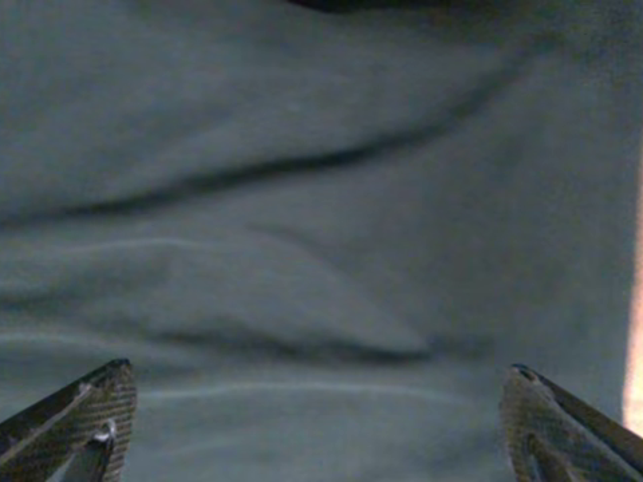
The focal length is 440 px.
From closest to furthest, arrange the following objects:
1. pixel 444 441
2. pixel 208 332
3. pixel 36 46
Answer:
pixel 36 46, pixel 208 332, pixel 444 441

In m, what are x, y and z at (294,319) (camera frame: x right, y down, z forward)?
(-0.016, 0.047, 0.262)

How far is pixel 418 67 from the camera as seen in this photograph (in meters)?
0.233

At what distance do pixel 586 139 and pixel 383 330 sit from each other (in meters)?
0.159

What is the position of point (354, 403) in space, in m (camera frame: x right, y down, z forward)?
(0.021, 0.105, 0.280)

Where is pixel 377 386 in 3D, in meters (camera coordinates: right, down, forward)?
(0.035, 0.092, 0.277)

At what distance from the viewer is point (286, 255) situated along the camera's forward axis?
0.248m

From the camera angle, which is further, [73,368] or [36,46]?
[73,368]

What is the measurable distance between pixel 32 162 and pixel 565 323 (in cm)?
32.1

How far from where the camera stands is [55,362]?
261mm

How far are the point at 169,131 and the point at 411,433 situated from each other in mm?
239

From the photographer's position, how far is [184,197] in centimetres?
23.5

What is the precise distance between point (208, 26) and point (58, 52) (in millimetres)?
74

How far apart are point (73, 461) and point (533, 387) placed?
88 mm

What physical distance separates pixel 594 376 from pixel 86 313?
1.047ft

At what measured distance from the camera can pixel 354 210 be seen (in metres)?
0.243

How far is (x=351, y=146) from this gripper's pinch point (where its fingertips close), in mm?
167

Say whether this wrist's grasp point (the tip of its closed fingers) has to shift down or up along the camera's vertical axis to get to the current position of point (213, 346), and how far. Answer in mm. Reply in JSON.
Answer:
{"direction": "down", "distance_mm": 29}

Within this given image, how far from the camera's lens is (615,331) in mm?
274

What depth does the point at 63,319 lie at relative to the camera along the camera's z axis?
0.252 m

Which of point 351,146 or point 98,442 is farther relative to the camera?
point 351,146

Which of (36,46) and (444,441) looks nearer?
(36,46)

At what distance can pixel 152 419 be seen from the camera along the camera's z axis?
0.271m

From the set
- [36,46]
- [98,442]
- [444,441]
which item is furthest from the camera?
[444,441]

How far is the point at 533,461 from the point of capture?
0.085 m

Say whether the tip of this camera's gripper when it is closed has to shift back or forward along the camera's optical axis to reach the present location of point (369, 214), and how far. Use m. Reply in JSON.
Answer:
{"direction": "forward", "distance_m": 0.150}

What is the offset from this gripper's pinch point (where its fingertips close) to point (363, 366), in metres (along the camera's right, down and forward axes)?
(0.027, 0.044, 0.178)
